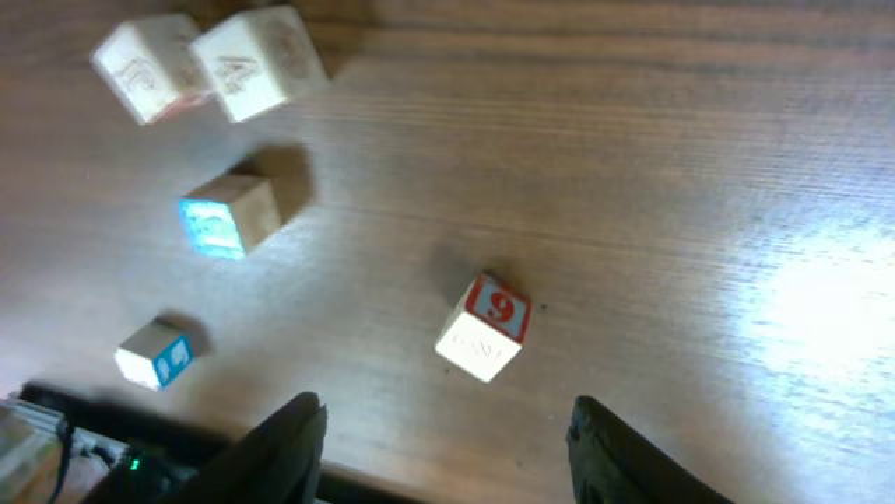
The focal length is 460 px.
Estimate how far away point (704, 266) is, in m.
0.176
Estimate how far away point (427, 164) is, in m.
0.192
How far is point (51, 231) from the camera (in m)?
0.312
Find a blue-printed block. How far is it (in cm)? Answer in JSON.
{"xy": [154, 356], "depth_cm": 29.9}
